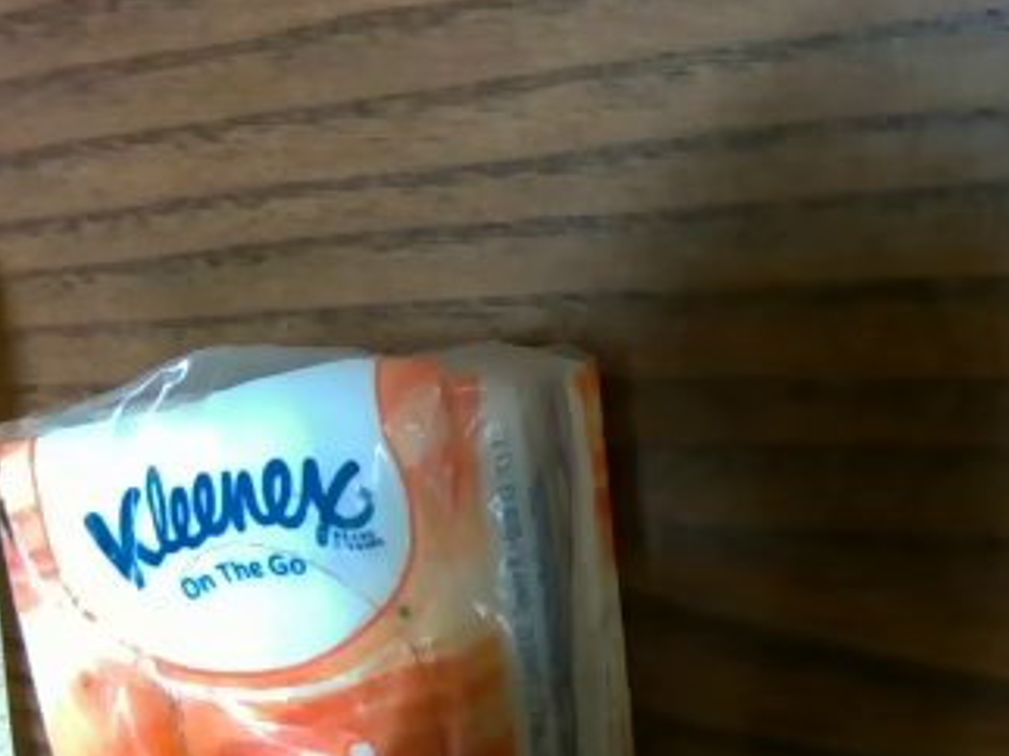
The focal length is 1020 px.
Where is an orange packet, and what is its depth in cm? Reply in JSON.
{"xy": [313, 551], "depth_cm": 8.7}
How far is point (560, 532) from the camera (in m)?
0.089
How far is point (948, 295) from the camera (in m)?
0.087
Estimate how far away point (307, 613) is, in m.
0.088
